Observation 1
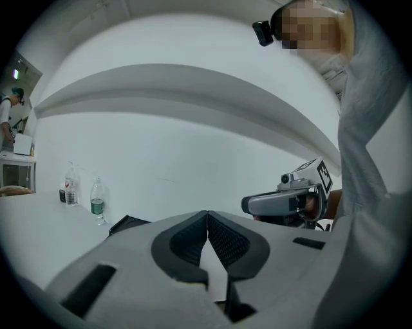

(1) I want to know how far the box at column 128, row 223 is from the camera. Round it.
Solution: 29 cm
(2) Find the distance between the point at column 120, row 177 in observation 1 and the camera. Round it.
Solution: 35 cm
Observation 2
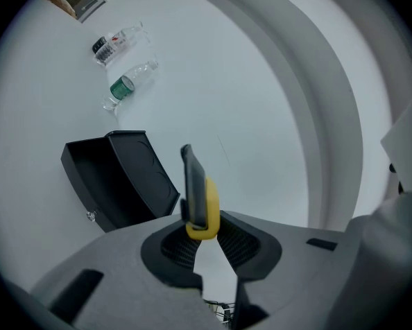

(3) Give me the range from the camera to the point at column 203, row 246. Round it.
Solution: 41 cm
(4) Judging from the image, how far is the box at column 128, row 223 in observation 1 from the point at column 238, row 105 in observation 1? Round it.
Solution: 73 cm
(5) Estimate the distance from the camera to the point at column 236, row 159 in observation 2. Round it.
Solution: 31 cm
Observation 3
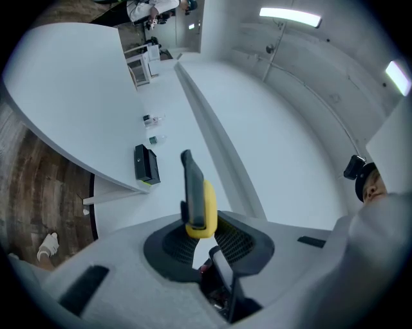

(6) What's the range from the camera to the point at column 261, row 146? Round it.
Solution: 74 cm
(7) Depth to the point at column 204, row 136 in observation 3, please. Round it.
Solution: 92 cm
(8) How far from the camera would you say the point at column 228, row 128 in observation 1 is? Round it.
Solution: 43 cm
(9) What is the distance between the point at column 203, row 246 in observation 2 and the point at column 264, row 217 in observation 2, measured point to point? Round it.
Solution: 29 cm
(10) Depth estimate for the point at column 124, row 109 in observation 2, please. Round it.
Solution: 28 cm
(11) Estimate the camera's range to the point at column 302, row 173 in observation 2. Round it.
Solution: 31 cm
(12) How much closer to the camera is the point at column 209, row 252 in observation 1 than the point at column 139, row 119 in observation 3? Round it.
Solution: 40 cm
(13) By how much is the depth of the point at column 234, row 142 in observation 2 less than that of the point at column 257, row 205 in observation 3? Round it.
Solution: 30 cm
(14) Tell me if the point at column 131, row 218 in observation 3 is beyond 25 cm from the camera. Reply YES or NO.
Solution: YES
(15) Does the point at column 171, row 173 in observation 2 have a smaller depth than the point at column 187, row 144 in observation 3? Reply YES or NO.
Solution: YES
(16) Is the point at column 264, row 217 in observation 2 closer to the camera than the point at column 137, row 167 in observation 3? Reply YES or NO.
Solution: YES
